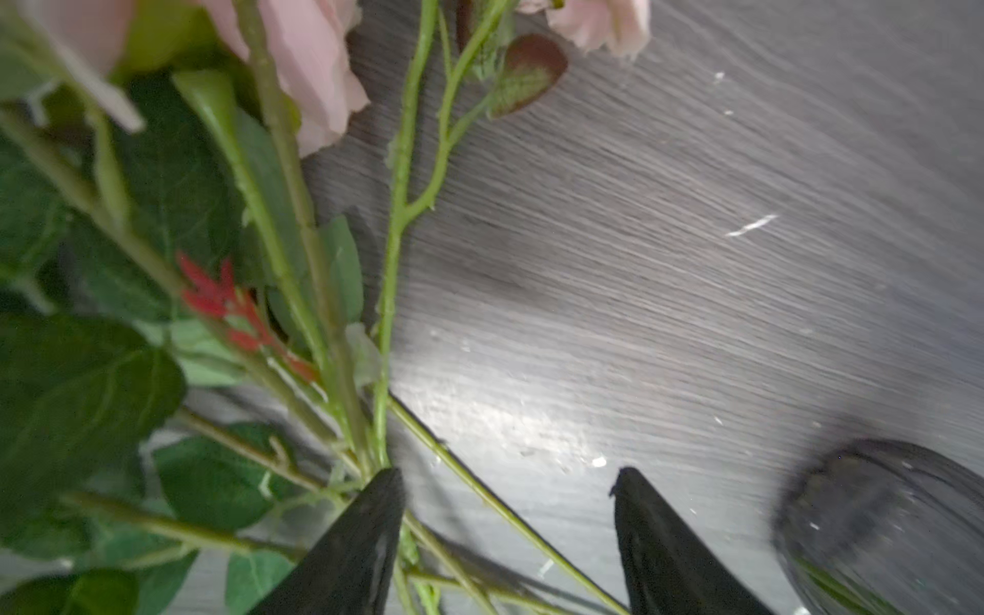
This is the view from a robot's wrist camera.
Suppose you list the objects from nearest to farthest relative to the camera. Is the green stem at <405, 415> listed later than the pink bloom at <309, 26>? -> yes
From the middle of the image, which direction, right or left, should a sideways sweep go so that it reaches the border having never met the pink bloom at <309, 26>? -> right
